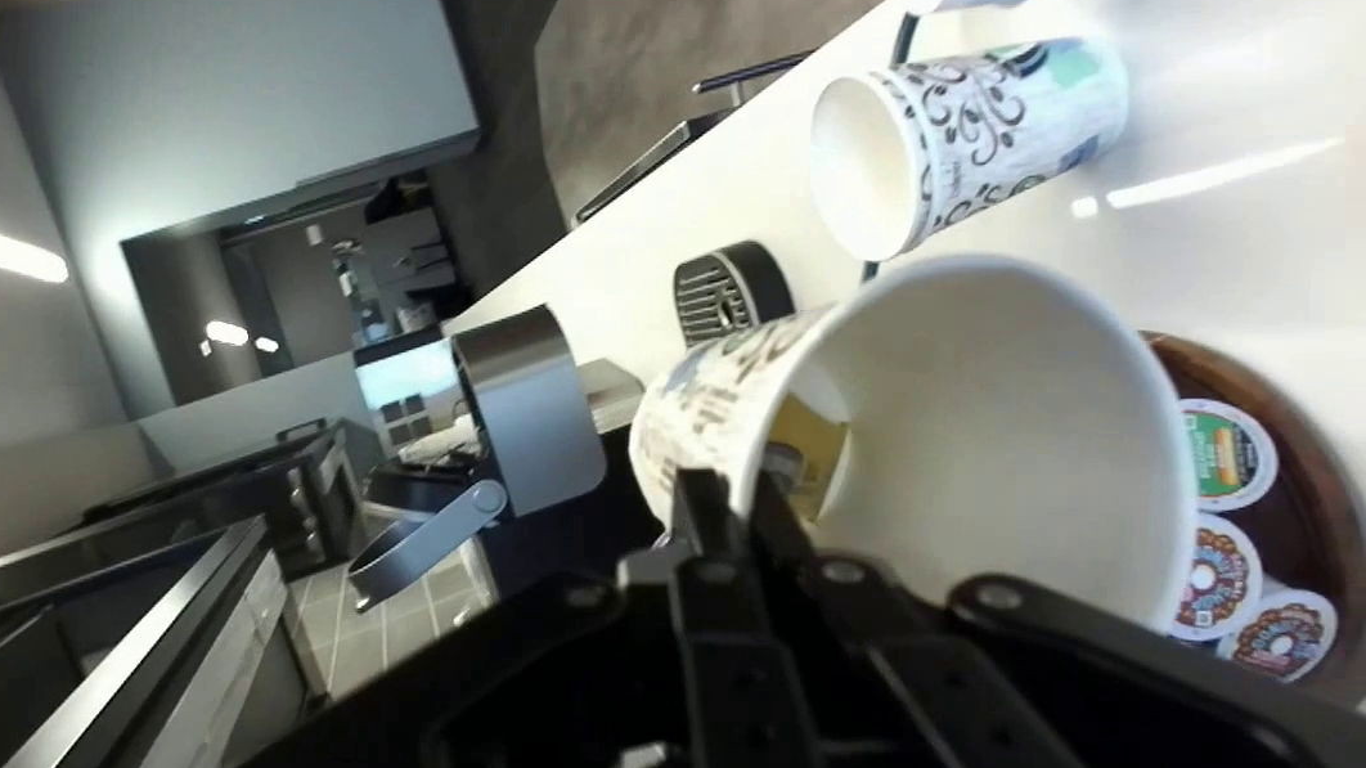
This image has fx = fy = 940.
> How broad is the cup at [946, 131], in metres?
0.07 metres
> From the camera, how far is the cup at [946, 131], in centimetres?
40 centimetres
